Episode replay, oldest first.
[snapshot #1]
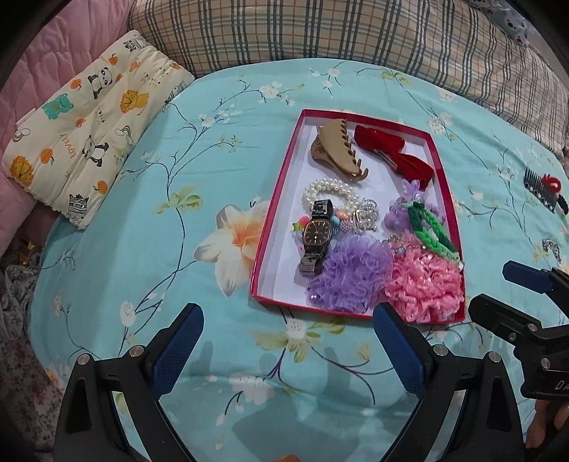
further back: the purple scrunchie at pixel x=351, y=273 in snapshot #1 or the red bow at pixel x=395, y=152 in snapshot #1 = The red bow
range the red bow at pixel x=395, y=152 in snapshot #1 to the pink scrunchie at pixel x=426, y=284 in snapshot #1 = 0.199 m
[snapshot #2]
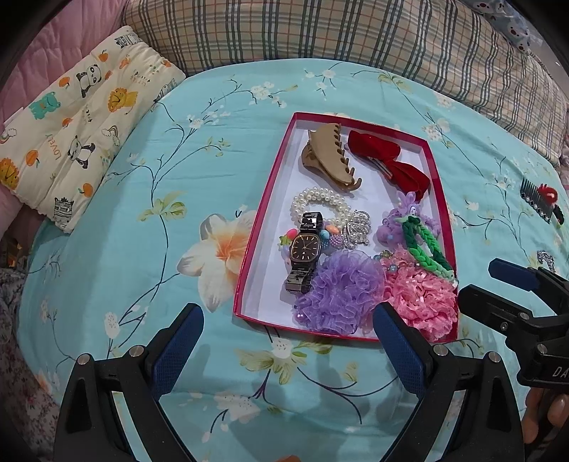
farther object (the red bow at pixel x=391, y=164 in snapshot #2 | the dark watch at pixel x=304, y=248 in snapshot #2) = The red bow
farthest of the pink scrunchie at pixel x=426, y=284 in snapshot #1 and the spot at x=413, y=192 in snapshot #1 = The spot at x=413, y=192 in snapshot #1
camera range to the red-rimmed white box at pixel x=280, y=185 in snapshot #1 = 0.260 m
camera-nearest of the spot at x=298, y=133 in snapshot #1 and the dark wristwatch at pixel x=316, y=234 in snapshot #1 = The dark wristwatch at pixel x=316, y=234 in snapshot #1
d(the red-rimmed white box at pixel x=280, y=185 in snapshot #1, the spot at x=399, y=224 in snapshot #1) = 0.148 m
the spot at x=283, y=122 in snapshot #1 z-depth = 0.333 m
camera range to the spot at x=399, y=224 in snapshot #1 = 0.229 m
